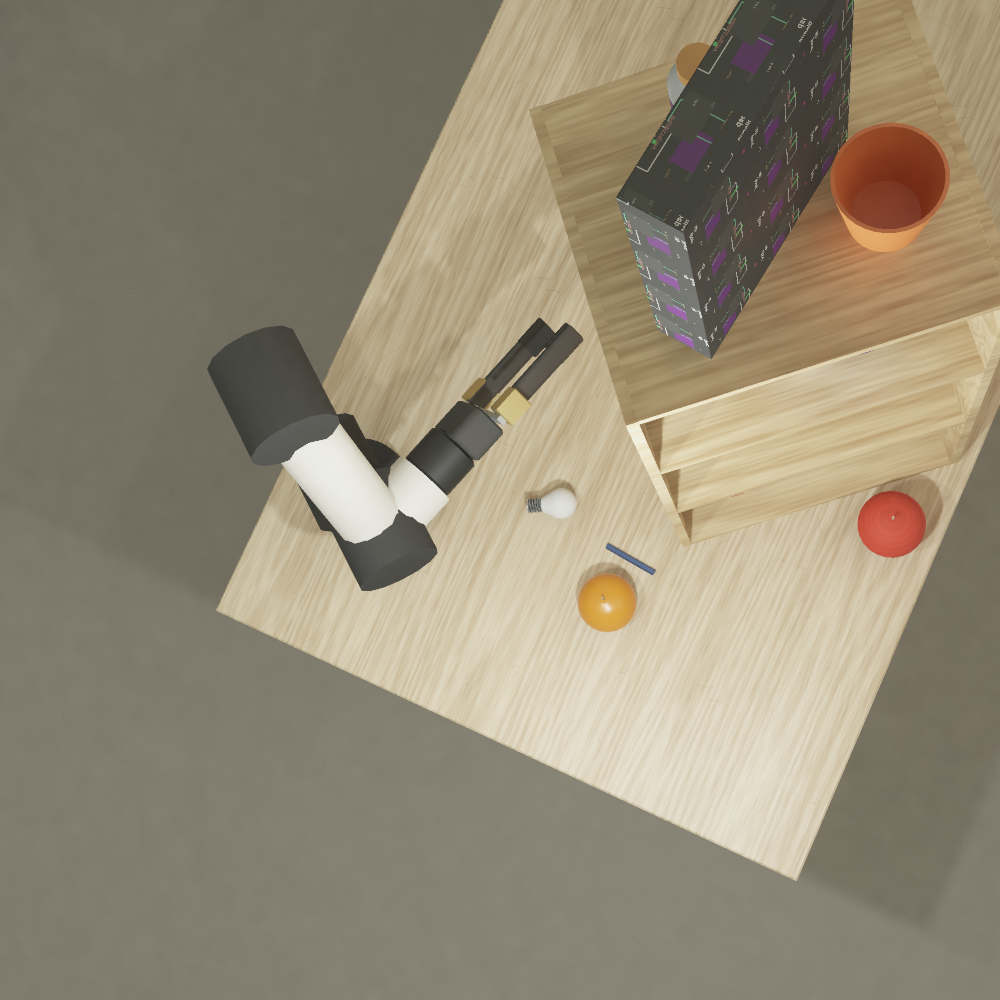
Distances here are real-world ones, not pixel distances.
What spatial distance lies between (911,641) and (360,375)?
42.51 inches

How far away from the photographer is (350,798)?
2.678 meters

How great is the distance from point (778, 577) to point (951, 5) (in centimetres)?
67.7

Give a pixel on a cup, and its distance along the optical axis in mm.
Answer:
[889, 184], 1261 mm

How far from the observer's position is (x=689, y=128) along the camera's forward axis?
100.5cm

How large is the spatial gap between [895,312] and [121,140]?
6.710 feet

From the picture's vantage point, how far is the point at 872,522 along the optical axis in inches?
68.06

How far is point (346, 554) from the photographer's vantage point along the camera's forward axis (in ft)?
5.475

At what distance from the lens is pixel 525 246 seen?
1.918 meters

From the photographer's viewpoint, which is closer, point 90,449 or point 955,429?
point 955,429

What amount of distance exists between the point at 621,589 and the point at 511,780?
0.939m

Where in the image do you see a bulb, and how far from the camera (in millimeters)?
(554, 504), 1821 millimeters

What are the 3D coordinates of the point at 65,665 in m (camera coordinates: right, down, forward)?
(-0.729, 0.278, 2.809)

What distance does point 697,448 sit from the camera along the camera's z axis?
1445 millimetres

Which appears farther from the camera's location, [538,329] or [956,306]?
[538,329]

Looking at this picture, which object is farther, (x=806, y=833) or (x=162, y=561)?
(x=162, y=561)

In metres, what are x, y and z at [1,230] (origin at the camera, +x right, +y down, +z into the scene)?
(-0.890, -0.481, 2.987)

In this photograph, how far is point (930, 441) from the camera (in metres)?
1.783

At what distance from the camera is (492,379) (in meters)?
1.743
